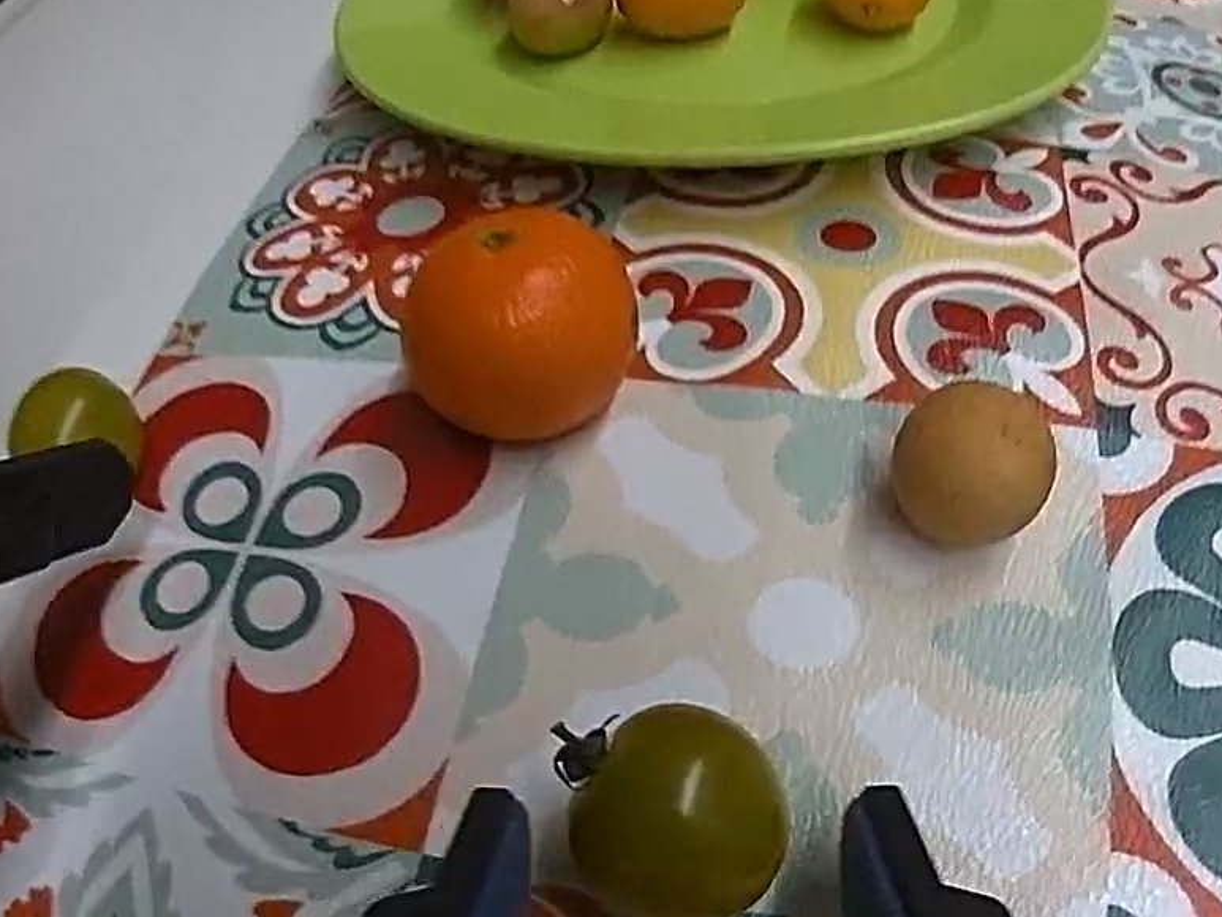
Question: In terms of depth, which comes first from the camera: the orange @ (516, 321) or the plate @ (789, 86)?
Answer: orange

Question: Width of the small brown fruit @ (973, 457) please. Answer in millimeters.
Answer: 26

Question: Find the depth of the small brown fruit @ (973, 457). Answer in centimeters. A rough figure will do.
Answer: 14

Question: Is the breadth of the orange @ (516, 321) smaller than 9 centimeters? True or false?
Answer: true

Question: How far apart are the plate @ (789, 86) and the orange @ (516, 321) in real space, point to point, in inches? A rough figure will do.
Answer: 5

